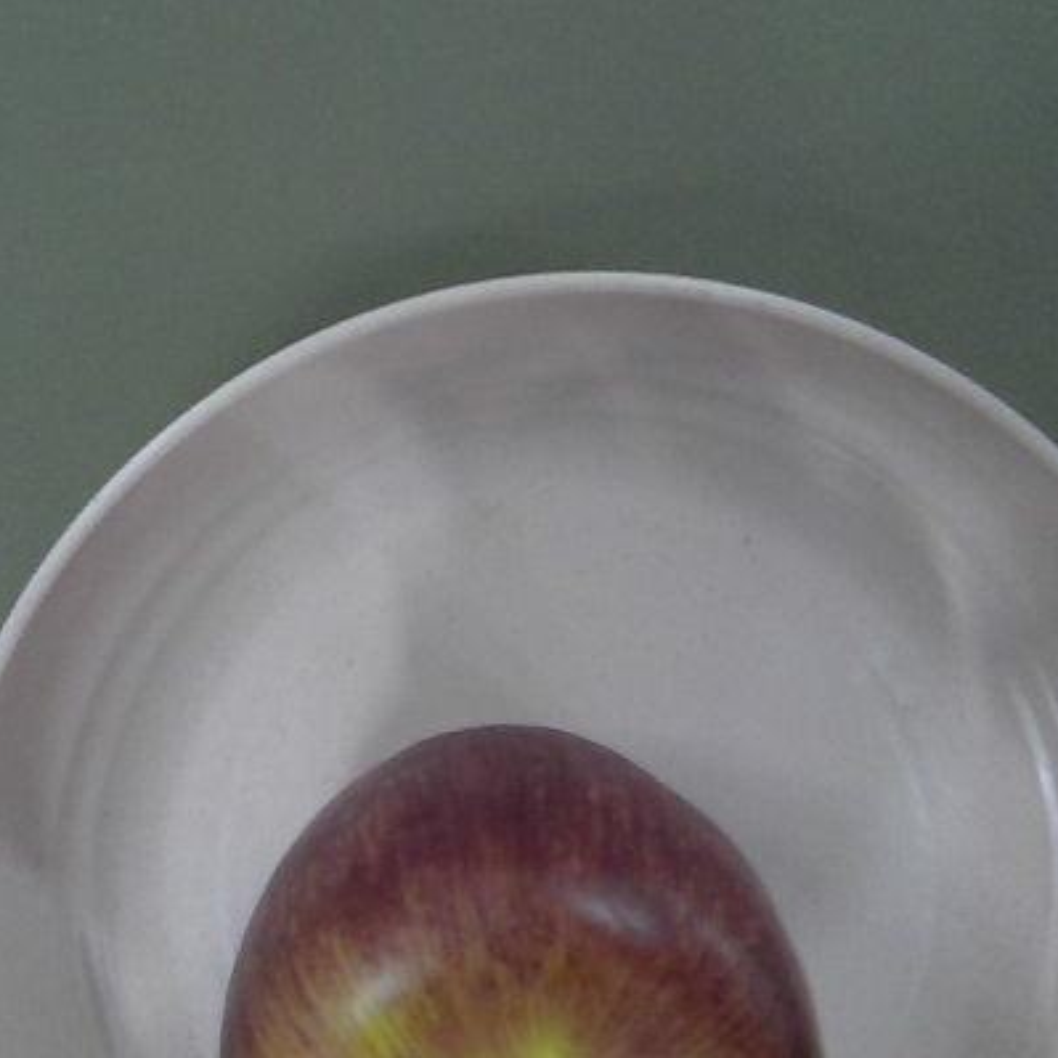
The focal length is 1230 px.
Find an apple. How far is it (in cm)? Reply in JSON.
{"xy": [513, 913], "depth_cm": 13.8}
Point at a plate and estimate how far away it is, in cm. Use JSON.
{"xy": [592, 505], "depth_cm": 20.4}
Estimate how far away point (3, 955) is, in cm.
19.5
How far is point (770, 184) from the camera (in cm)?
20.7
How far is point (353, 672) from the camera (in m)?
0.21
